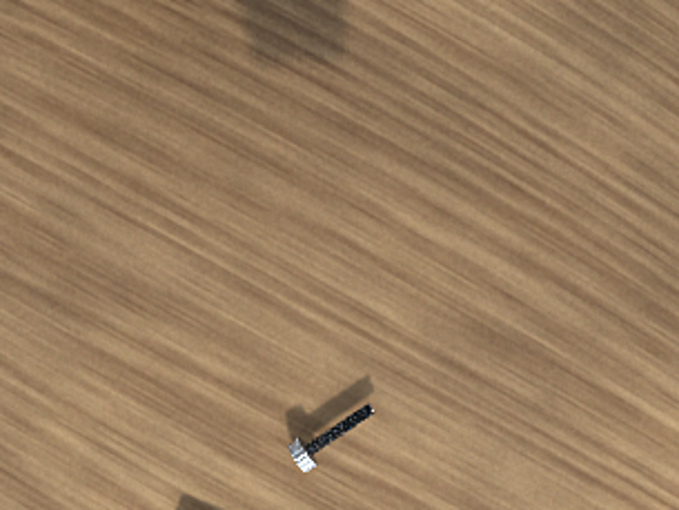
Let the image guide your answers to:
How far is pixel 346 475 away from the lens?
252 millimetres

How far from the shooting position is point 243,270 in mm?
249

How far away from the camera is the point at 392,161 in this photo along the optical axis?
0.248 meters

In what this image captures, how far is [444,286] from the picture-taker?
0.250 meters

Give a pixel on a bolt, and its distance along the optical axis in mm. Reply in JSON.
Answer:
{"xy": [330, 435], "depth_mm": 245}

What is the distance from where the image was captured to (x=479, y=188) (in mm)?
249
